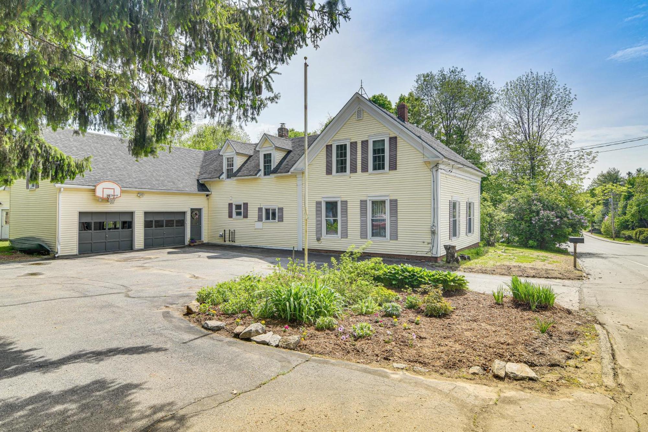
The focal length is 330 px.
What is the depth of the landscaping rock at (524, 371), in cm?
416.8
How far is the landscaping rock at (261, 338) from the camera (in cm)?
545.7
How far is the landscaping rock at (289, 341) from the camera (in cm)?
527.3
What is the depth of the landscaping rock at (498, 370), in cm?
426.6
